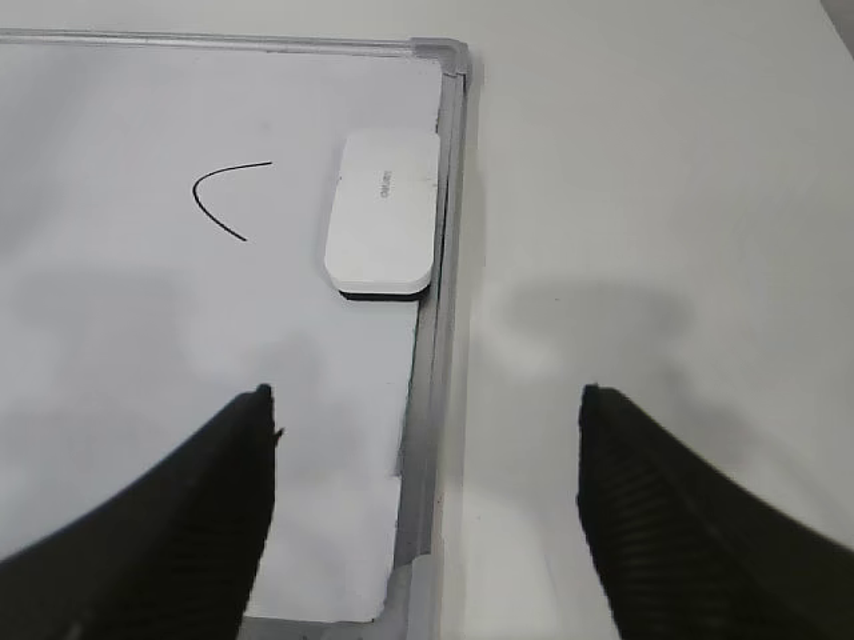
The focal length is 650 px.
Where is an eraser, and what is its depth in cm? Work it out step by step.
Position in the image: (384, 228)
Endpoints: (331, 208), (435, 214)
Span in pixels = √((435 − 331)² + (214 − 208)²) = 104 px
True span ≈ 6.4 cm
Distance from the camera = focal length × true span / span in pixels = 650 × 6.4 / 104 = 40.0 cm
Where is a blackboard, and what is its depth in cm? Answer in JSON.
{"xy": [162, 347], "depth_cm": 36.4}
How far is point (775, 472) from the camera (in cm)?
32.6
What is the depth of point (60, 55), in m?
0.527
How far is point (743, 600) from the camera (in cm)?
6.9
